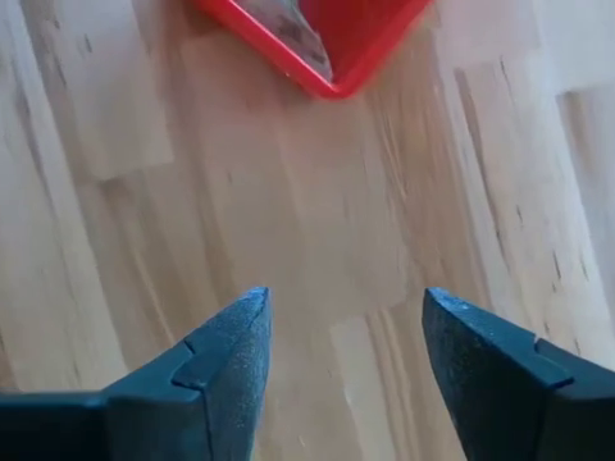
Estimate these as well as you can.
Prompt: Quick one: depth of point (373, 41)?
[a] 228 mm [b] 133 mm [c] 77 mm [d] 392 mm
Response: b

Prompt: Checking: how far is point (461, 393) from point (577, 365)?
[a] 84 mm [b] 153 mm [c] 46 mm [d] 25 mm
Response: d

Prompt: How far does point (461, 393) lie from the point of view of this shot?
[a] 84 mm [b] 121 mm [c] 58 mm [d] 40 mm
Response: a

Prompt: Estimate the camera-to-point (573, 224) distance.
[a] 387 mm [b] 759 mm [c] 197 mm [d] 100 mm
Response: c

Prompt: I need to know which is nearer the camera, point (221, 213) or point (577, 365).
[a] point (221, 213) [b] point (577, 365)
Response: b

